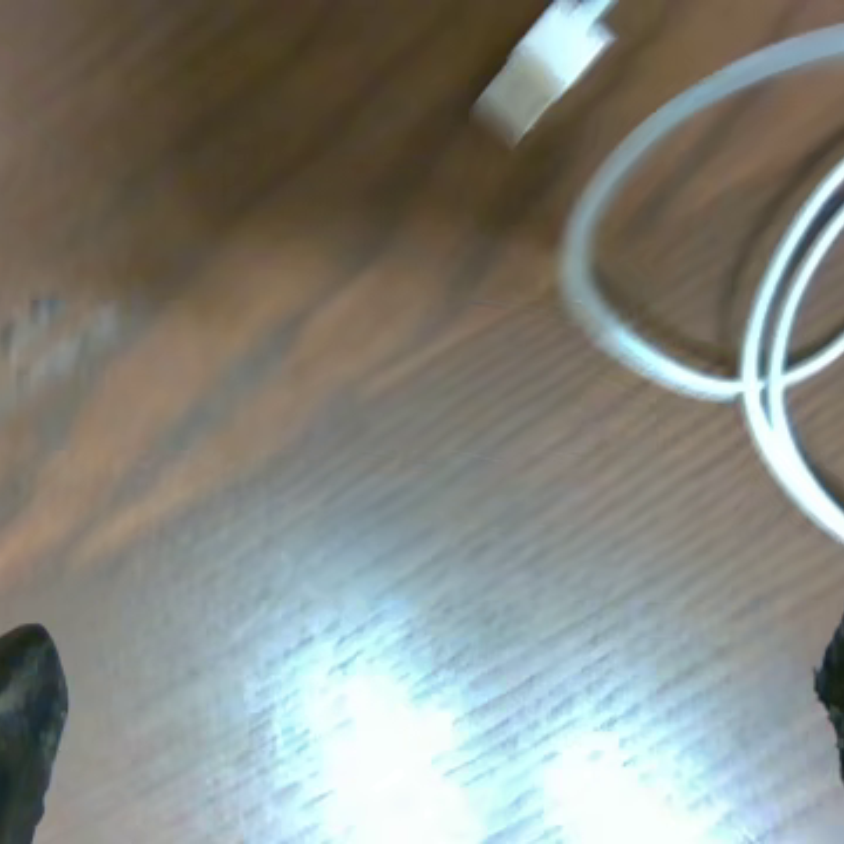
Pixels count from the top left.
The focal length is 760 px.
[INFO] remaining stroke from the jaw tips to the white USB plug at pixel column 568, row 38: 101mm
[INFO] L/R of the white USB plug at pixel column 568, row 38 w.r.t. gripper: right
[INFO] Own-frame vertical gripper shift toward the white USB plug at pixel column 568, row 38: up
